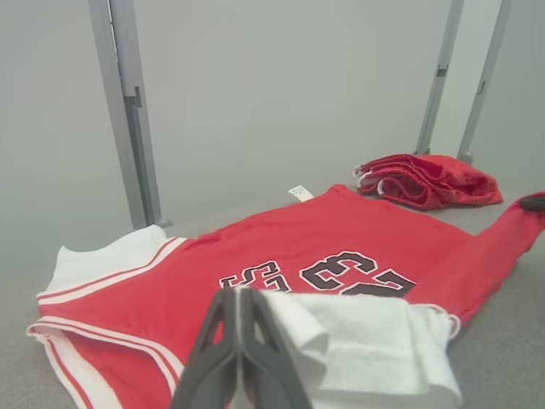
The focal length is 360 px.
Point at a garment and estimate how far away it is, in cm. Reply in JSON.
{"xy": [337, 244], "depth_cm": 38.3}
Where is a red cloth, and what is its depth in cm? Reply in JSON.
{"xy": [423, 181], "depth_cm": 45.8}
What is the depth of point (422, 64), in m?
1.051
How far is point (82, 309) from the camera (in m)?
0.290
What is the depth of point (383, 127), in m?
1.082
